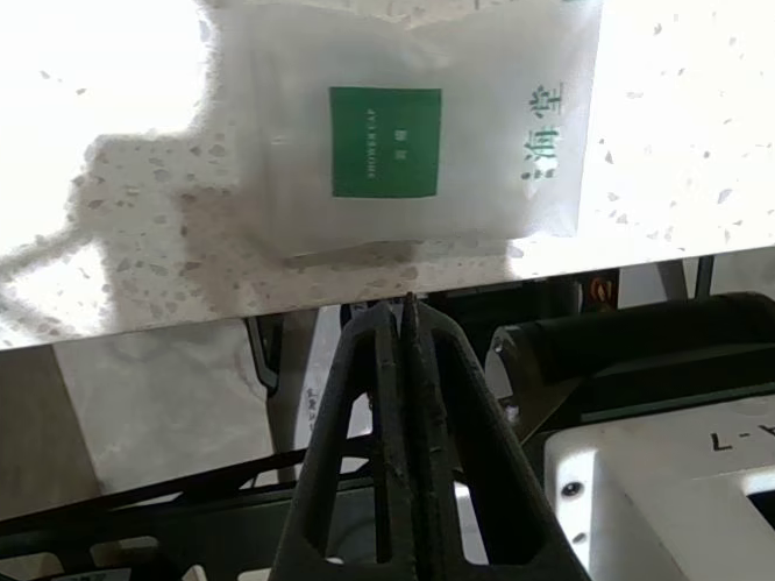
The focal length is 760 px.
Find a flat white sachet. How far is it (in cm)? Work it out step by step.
Location: (413, 130)
Opposite edges: (249, 131), (588, 115)
Size in pixels = sqrt((588 - 249)^2 + (131 - 115)^2) = 339 px
Actual size: about 9.0 cm
Depth = focal length * actual size / size in pixels = 760 * 9.0 / 339 = 20.2 cm
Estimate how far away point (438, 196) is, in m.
0.20
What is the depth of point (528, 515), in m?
0.09
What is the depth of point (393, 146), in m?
0.20
